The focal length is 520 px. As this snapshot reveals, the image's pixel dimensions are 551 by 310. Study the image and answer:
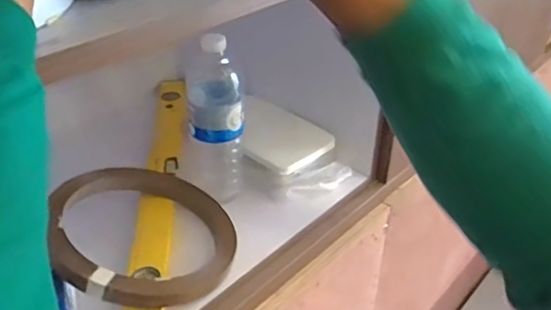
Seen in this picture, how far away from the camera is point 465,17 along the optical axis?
0.258 metres

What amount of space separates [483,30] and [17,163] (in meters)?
0.260

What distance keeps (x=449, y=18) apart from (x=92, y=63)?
32.56 inches

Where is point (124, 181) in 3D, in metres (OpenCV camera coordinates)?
(-0.209, 0.038, 0.718)

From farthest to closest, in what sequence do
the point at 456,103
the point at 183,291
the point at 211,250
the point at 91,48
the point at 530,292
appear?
the point at 91,48
the point at 211,250
the point at 183,291
the point at 530,292
the point at 456,103

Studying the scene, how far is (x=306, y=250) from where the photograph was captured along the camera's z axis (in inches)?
29.18

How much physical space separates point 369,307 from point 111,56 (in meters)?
0.674

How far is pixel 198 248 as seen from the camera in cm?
69.2

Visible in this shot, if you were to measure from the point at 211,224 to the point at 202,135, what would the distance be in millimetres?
128

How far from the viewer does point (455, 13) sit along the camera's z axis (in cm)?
25.4

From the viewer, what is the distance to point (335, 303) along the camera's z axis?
84.2 cm

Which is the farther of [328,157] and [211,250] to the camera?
[328,157]

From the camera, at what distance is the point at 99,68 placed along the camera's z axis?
966 millimetres

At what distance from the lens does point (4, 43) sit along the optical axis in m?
0.289

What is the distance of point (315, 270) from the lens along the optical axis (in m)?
0.756

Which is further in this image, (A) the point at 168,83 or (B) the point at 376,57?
(A) the point at 168,83

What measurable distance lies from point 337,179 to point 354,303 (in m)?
0.253

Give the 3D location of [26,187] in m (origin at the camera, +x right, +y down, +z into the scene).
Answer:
(-0.143, 0.019, 0.297)

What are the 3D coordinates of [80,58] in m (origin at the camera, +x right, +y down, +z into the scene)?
(-0.352, -0.173, 0.940)

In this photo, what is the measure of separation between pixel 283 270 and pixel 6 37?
50.5 cm

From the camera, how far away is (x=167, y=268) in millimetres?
648

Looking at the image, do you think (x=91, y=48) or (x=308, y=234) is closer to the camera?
(x=308, y=234)

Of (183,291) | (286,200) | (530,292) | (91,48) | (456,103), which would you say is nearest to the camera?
(456,103)
